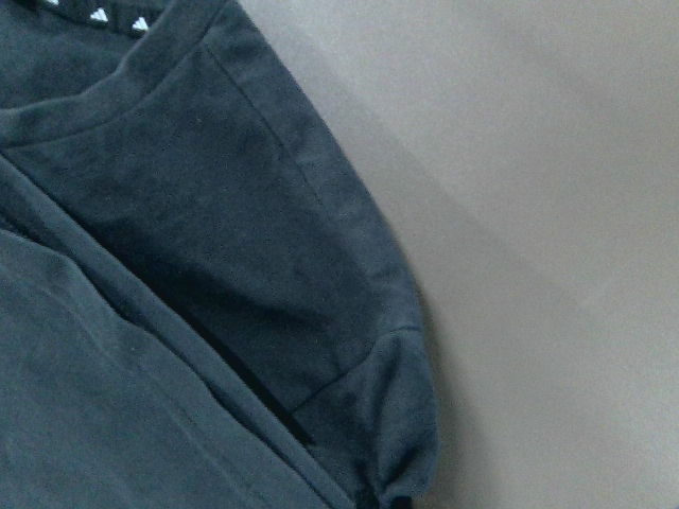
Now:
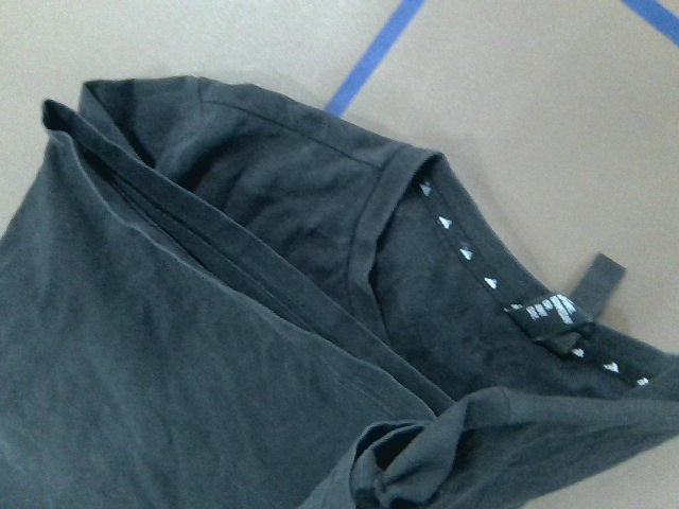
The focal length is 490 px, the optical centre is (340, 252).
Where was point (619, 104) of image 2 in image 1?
out of view
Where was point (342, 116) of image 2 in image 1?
out of view
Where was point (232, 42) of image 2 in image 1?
out of view
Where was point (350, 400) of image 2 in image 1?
out of view
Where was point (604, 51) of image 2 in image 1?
out of view
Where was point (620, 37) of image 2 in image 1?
out of view
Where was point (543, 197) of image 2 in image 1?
out of view
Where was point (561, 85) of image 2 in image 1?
out of view
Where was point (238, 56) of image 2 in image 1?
out of view
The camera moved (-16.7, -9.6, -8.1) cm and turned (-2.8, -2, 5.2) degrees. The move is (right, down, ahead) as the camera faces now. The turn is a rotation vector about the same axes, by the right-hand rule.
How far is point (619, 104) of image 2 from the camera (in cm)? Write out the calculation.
Same point in image 1: out of view, so can't triangulate
Depth by eye ≈ 24.8 cm
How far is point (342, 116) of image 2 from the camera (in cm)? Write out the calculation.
Same point in image 1: out of view, so can't triangulate
Depth by eye ≈ 27.4 cm
